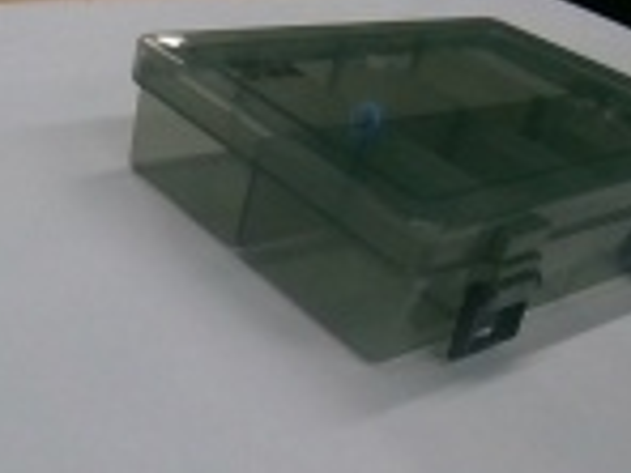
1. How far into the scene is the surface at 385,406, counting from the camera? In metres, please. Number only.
0.251
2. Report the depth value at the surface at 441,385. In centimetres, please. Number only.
26.7
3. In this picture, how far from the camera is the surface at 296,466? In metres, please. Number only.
0.221
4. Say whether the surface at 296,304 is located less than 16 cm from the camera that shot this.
no
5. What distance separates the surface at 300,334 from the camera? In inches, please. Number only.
10.6
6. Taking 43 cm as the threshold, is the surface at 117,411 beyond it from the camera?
no
